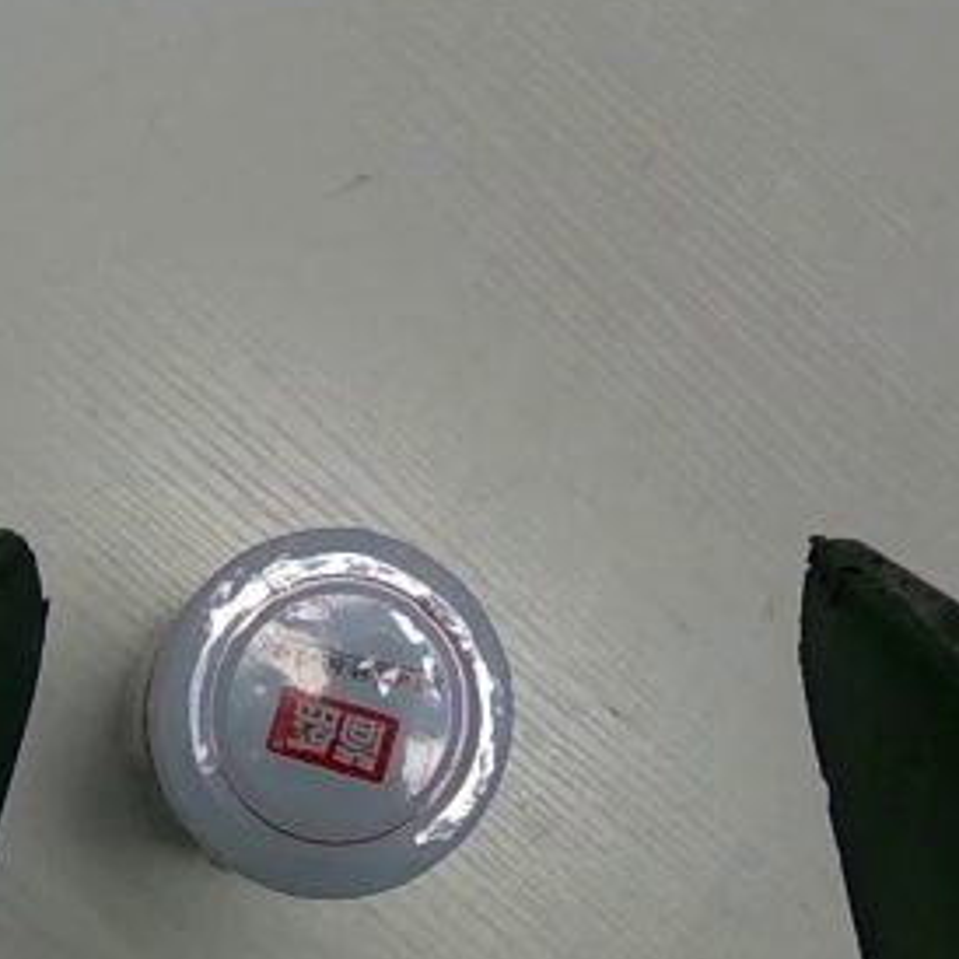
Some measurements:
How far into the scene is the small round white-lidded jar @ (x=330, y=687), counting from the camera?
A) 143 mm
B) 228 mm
B
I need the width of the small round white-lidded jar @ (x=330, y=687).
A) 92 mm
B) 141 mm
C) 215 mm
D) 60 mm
D
